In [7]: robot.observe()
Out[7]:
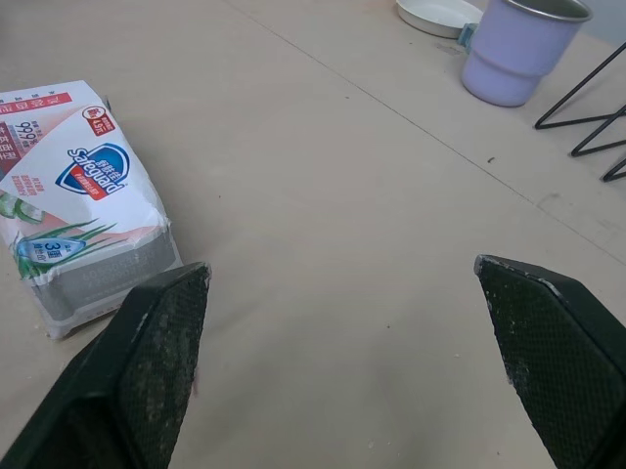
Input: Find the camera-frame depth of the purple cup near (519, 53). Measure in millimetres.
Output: 294
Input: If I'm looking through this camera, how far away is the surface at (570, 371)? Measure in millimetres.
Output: 65
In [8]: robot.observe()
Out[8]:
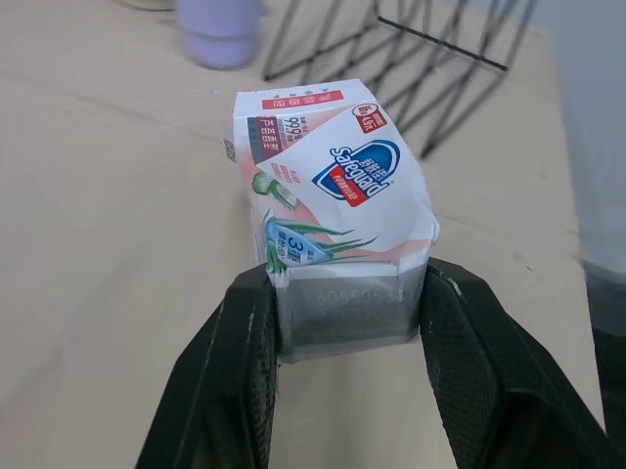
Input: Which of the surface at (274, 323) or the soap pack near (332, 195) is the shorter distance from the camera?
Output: surface at (274, 323)
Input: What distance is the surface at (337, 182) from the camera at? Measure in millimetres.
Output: 121
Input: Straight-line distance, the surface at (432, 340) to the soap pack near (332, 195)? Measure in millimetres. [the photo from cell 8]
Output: 51
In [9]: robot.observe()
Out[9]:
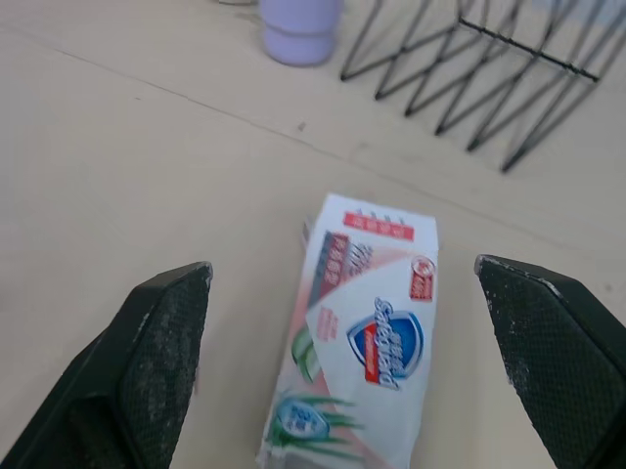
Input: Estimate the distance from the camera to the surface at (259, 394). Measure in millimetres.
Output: 152
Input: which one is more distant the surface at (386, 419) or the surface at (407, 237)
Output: surface at (407, 237)
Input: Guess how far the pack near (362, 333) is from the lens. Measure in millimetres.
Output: 144
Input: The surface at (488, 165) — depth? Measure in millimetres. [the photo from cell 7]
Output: 267
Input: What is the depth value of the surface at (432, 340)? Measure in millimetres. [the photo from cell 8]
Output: 84
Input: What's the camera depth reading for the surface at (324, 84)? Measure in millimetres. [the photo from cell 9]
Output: 308
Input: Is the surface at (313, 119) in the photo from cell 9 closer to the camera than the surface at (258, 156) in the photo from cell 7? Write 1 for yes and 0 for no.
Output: 0
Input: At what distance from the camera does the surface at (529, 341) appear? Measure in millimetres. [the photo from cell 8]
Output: 65
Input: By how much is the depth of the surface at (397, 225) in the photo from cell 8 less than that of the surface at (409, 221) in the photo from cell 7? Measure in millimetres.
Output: 117
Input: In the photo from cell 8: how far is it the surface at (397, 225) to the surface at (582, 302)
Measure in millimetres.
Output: 201
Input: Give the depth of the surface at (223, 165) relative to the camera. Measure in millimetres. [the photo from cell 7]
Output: 225
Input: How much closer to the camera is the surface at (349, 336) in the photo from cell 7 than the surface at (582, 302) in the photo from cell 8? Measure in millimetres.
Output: 71
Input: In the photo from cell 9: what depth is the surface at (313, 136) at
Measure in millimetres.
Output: 266
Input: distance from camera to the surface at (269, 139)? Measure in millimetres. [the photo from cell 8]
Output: 144
